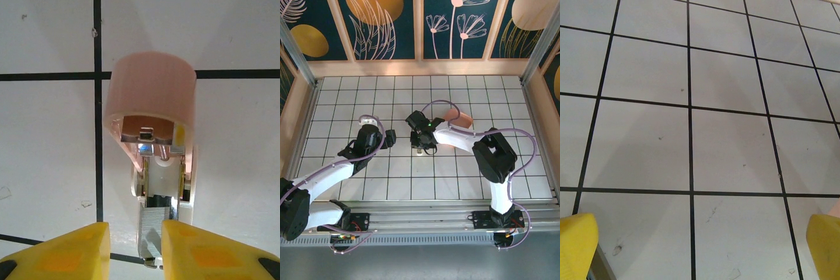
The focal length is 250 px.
How much lateral travel brings the tool tip in line with the pale pink mini stapler at x=148, y=95, in cm?
right: 0.2 cm
how far away is the pale pink mini stapler at x=148, y=95 from the camera in this shot
[cm]
5.2 cm
